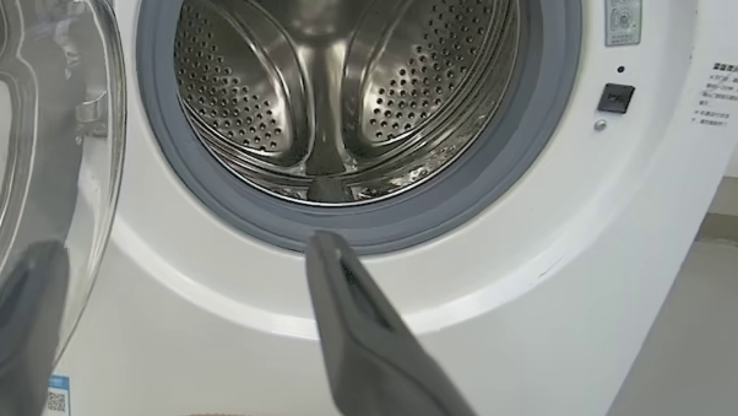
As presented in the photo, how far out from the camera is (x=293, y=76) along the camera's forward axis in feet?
2.311

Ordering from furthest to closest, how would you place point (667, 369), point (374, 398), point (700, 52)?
point (667, 369), point (700, 52), point (374, 398)

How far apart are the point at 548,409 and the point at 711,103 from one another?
0.940 feet

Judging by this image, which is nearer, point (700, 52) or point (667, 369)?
point (700, 52)

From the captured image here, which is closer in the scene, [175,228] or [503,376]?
[175,228]

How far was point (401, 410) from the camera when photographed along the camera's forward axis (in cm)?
8.4

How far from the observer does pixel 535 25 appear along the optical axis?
1.493ft

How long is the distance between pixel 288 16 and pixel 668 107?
0.369m

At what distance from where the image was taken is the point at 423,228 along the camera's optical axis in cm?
51.7

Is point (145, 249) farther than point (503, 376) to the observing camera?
No

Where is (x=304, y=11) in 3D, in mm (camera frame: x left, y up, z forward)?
(68, 218, 671)

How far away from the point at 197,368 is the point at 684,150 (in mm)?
411

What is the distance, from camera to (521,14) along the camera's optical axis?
0.455 metres

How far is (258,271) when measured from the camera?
1.691 ft

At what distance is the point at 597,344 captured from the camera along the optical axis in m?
0.571

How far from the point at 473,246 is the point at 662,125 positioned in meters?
0.156

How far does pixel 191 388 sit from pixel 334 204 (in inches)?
8.27

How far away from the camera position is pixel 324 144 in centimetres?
75.2

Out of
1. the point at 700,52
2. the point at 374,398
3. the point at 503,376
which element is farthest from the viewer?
the point at 503,376

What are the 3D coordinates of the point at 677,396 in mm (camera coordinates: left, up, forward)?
(-390, -243, 940)

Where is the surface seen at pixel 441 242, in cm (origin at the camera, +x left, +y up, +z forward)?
(-5.5, -2.7, 52.7)

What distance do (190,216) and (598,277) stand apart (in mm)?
321

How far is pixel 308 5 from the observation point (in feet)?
2.197
